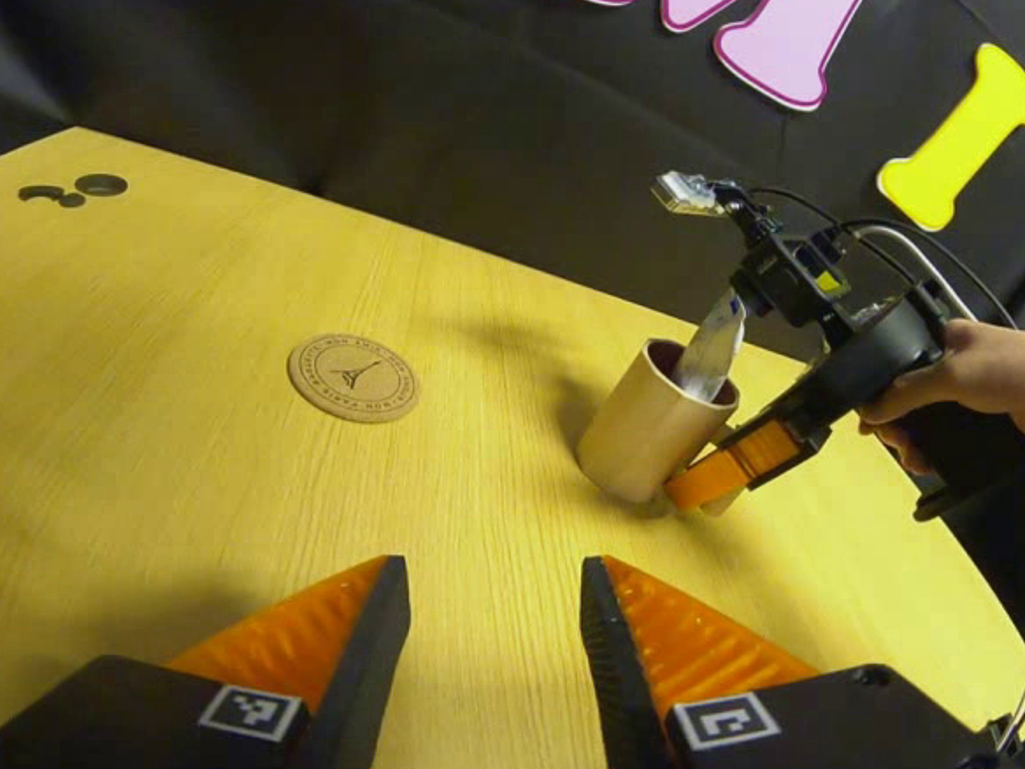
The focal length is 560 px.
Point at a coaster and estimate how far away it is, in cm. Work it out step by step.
Location: (353, 376)
Endpoints: (290, 357), (417, 399)
Size in the image = √((417 − 290)² + (399 − 357)²) = 134 px
Real size ≈ 9.3 cm
Depth = focal length × real size ÷ size in the image = 560 × 9.3 ÷ 134 = 38.9 cm
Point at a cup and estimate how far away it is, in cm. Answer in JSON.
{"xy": [648, 439], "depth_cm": 35.0}
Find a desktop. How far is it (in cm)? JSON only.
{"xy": [88, 443], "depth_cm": 21.2}
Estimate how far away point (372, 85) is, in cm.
49.9
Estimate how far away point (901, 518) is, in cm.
46.5
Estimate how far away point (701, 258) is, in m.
0.66
